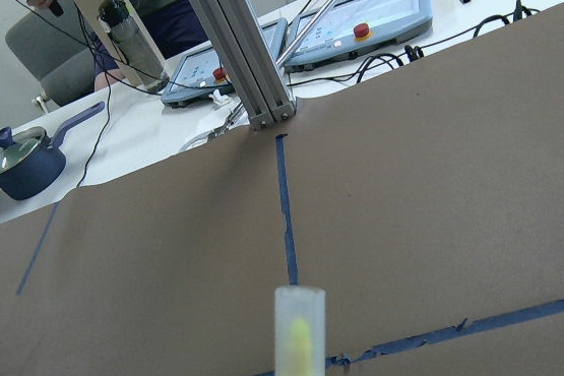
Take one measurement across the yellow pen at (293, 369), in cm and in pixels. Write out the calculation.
Physical size ≈ 1.3 cm
Edge pixels: (275, 369), (324, 369)
Apparent size = 324 - 275 = 49 px
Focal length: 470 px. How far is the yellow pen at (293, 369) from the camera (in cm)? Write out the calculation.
Depth = focal length * physical size / apparent size = 470 * 1.3 / 49 = 12.5 cm
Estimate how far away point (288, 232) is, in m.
0.517
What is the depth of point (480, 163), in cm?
47.1
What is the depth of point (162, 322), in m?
0.502
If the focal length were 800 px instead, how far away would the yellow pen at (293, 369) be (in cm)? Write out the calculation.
Depth = focal length * physical size / apparent size = 800 * 1.3 / 49 = 21.2 cm
